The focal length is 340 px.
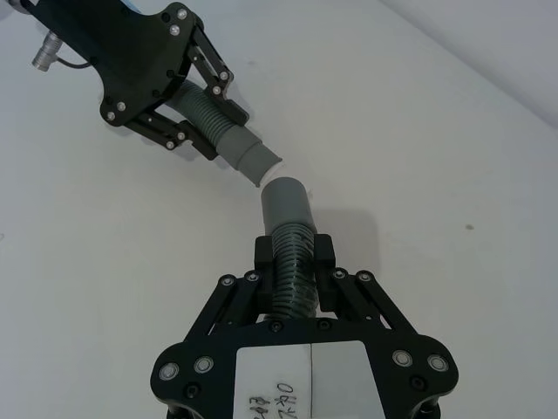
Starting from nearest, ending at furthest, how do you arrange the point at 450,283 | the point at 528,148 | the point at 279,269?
the point at 279,269 → the point at 450,283 → the point at 528,148

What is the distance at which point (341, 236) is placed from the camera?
0.948 feet

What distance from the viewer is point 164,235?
276 millimetres

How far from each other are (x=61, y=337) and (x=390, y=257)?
0.817 ft

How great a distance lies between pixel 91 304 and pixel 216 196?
12.4 centimetres

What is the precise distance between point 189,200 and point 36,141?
17.4 cm

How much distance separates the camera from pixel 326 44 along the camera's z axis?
44.2 centimetres

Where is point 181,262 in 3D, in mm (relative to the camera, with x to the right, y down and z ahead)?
(-76, 41, 263)

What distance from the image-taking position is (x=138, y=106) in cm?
25.9

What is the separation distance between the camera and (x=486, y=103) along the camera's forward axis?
0.397 metres

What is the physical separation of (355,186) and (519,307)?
159mm

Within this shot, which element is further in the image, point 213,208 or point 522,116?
point 522,116

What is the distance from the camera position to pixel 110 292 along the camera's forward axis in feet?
0.820

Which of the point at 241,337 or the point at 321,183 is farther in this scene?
the point at 321,183

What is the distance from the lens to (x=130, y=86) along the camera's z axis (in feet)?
0.844

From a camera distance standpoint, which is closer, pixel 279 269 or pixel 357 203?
pixel 279 269

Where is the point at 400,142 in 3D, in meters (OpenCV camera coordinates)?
(0.124, -0.068, 0.353)

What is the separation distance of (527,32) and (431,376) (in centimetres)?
47.3

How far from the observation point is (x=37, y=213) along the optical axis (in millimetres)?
287

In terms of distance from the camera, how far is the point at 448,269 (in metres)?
0.274

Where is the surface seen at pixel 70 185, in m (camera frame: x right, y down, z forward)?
(-0.187, -0.021, 0.302)

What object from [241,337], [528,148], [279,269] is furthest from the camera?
[528,148]

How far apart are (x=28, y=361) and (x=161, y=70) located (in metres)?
0.221
